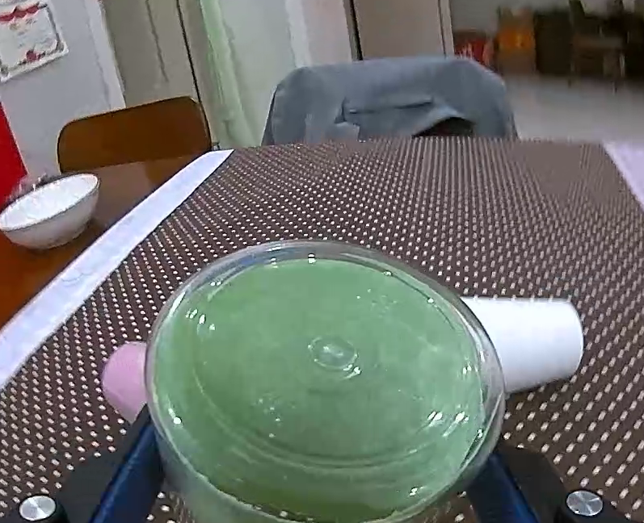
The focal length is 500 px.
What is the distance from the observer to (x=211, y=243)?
557 mm

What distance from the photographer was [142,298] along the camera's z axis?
479 mm

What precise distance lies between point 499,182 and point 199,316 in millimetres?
556

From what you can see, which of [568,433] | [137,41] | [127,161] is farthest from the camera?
[137,41]

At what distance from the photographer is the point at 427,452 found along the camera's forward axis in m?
0.08

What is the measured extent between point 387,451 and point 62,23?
5.424 feet

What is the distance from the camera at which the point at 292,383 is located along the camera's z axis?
8.5 centimetres

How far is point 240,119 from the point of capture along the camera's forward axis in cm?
248.6

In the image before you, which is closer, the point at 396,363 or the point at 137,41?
the point at 396,363

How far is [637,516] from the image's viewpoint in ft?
0.69

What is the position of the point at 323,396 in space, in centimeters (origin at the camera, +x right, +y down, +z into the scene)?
(0.0, 2.3, 8.3)

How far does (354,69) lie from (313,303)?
3.249 feet

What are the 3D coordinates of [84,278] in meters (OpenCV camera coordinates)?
(-0.276, 0.018, 0.535)

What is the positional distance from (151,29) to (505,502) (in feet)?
8.64

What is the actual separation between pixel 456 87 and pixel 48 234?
0.78 metres

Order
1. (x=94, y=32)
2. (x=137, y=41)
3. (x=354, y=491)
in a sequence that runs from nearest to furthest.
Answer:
(x=354, y=491), (x=94, y=32), (x=137, y=41)

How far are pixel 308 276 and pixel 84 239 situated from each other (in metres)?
0.63

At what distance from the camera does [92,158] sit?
108.4cm

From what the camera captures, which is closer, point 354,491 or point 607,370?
point 354,491

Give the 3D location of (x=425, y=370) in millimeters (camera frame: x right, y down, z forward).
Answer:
(19, 20, 89)

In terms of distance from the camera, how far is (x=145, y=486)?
0.09 metres

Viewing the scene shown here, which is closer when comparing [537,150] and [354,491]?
[354,491]

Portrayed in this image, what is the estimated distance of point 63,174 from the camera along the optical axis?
0.95m
